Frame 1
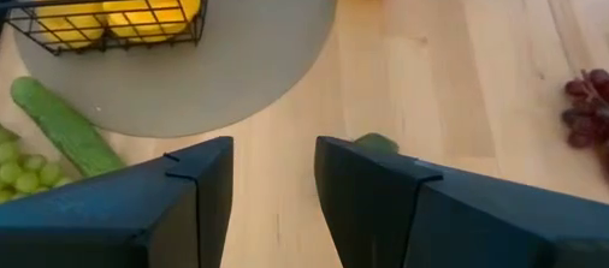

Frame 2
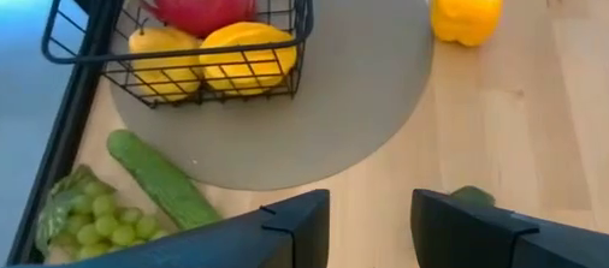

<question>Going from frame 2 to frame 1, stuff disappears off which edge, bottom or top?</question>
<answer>top</answer>
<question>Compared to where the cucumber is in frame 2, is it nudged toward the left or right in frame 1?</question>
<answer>left</answer>
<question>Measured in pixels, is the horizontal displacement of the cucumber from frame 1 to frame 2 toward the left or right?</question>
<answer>right</answer>
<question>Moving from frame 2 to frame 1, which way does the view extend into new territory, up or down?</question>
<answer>down</answer>
